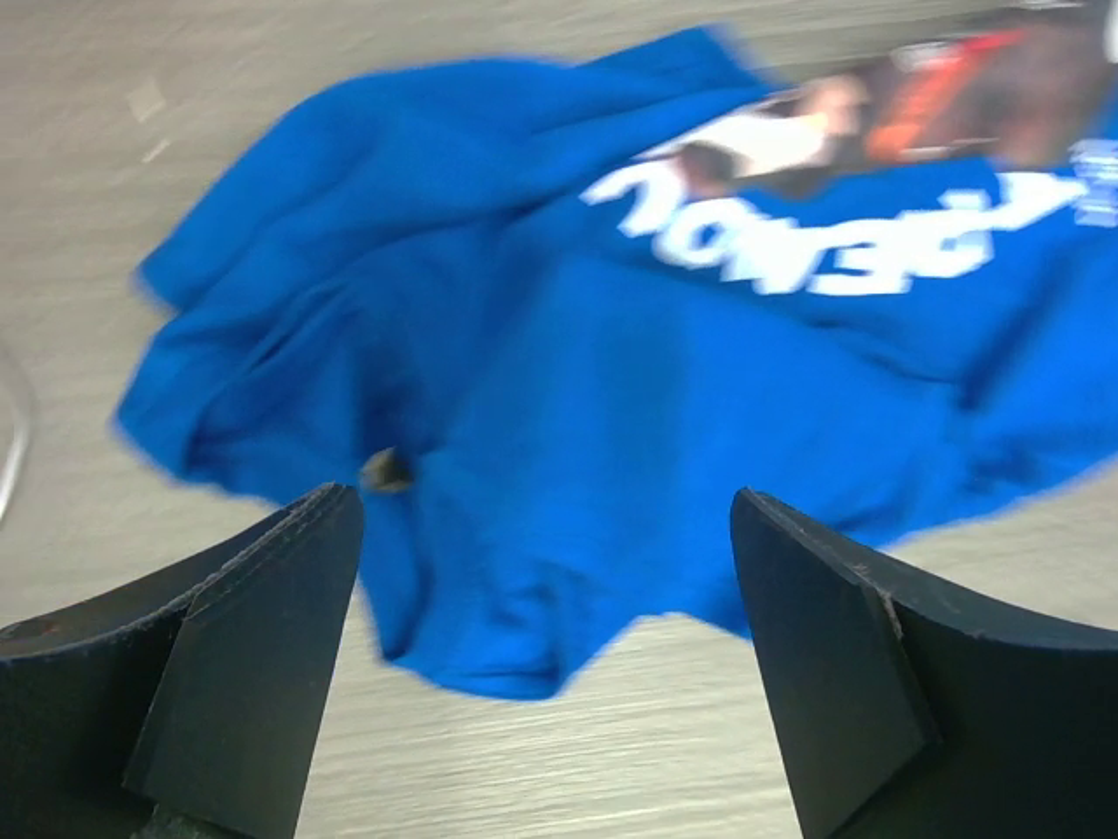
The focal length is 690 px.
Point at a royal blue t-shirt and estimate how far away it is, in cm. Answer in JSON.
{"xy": [448, 270], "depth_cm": 23.5}
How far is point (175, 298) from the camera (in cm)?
23.6
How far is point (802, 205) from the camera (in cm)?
23.1
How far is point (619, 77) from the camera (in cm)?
23.5
